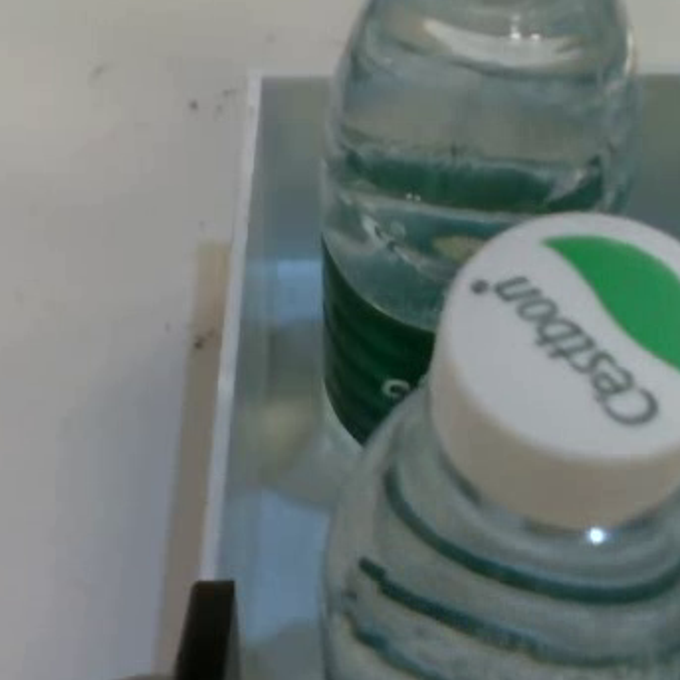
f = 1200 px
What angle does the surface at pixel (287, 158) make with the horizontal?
Approximately 89 degrees
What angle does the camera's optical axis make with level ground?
Approximately 58 degrees
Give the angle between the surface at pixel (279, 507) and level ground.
Approximately 2 degrees
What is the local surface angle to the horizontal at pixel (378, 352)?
Approximately 87 degrees
